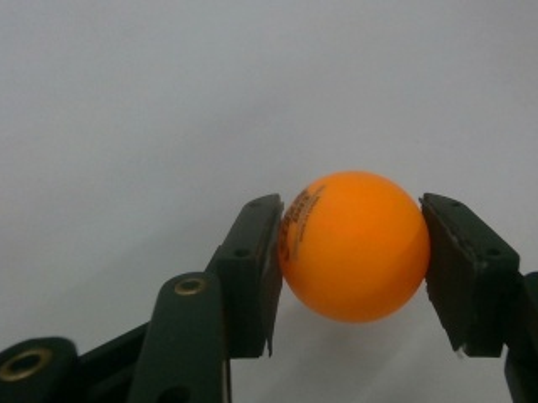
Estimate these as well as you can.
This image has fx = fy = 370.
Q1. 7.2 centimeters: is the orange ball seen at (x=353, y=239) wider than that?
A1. no

